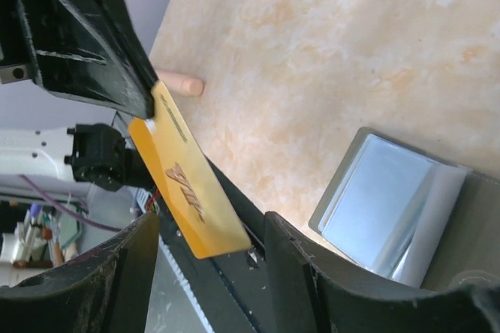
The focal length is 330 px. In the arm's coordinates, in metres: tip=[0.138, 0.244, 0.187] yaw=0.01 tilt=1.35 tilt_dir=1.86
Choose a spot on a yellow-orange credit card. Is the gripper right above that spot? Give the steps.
Yellow-orange credit card: pixel (178, 166)
Going straight down, the gripper lands at: (216, 217)
Error right in the image ≈ -0.011 m
Error up in the image ≈ 0.025 m
Image right, in the arm's axes = (cos(yaw), sin(yaw)) = (cos(0.01), sin(0.01)) = (1.000, 0.010)
Image up, in the arm's axes = (-sin(yaw), cos(yaw)) = (-0.010, 1.000)
Move = error right × image right + error up × image up = -0.011 × (1.000, 0.010) + 0.025 × (-0.010, 1.000) = (-0.011, 0.025) m
New position = tip + move = (0.138, 0.244) + (-0.011, 0.025) = (0.127, 0.269) m
Distance to move = √((-0.011)² + 0.025²) = 0.027 m
Lined up (within 0.02 m)? 0.027 ≥ 0.02, so no
